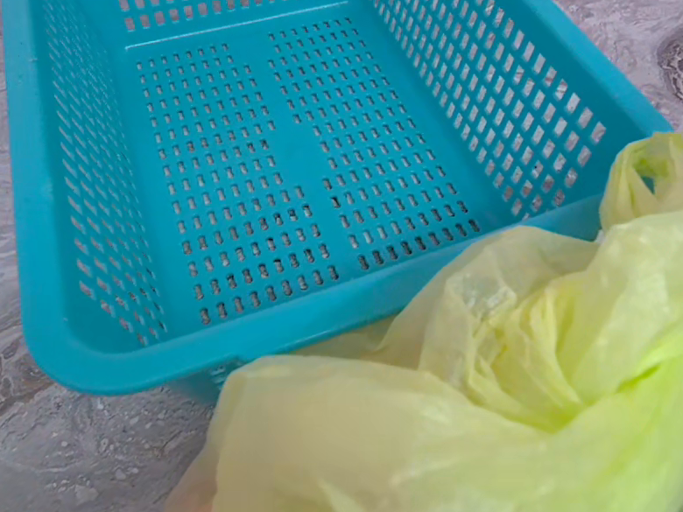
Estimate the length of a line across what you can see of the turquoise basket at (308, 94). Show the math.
Actual size ≈ 26.7 cm
Opposite edges: (11, 143), (615, 67)
Size in the image = sqrt((615 - 11)^2 + (143 - 67)^2) = 609 px
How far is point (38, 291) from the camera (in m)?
0.199
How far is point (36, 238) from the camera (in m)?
0.211
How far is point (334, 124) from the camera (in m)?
0.404
